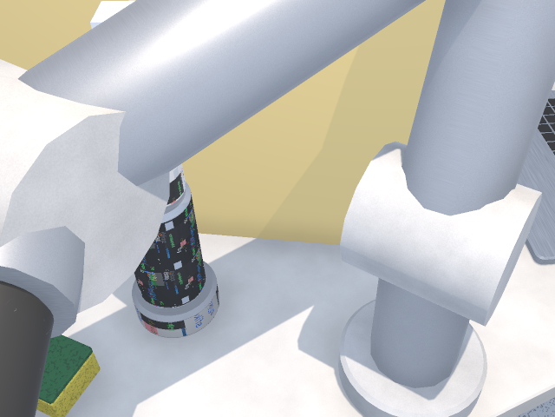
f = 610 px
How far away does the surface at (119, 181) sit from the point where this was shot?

It's 27.7 centimeters away.

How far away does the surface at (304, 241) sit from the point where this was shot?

It's 68.9 centimeters away.

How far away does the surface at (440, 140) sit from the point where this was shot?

It's 37.6 centimeters away.

